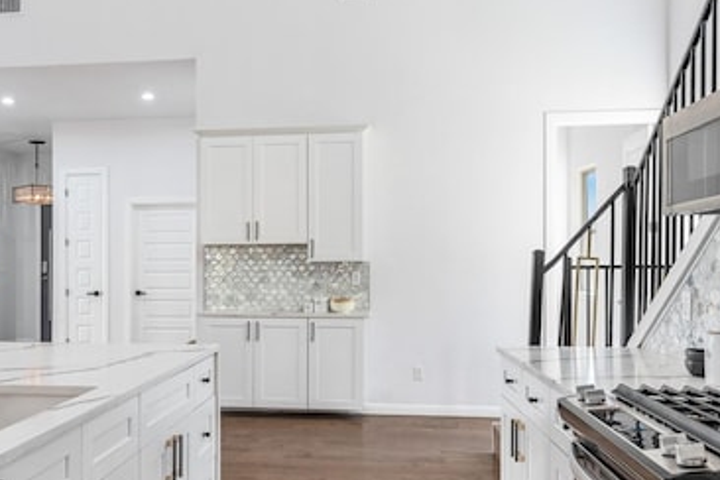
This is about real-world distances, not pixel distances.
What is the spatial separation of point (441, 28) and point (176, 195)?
11.4ft

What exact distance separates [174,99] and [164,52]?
1.25m

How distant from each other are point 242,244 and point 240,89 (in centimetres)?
128

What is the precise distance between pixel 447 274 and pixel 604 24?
2.29m

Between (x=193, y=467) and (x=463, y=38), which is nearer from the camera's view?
(x=193, y=467)

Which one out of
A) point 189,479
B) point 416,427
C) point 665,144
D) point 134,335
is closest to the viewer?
point 665,144

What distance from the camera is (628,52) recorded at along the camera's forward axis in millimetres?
6221

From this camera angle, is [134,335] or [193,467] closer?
[193,467]

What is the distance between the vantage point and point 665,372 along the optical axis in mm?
2615

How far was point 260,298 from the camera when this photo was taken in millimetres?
6330

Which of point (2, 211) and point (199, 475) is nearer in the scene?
point (199, 475)

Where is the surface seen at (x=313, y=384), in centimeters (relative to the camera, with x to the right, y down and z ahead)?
(-37, 115, 587)

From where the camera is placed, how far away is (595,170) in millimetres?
7831

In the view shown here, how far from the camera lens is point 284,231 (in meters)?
6.01

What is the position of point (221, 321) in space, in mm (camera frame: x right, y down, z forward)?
(-1135, 666, 5958)

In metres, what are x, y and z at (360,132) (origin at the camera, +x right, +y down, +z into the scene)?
(-0.01, -0.84, 6.01)

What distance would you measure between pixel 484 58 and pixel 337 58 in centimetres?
118

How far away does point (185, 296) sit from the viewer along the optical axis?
8.08 meters

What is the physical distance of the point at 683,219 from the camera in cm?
361

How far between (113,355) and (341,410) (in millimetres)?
3259

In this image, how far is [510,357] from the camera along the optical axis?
311 centimetres

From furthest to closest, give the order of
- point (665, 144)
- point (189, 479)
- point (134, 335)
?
point (134, 335)
point (189, 479)
point (665, 144)

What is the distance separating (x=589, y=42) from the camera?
6.22 metres
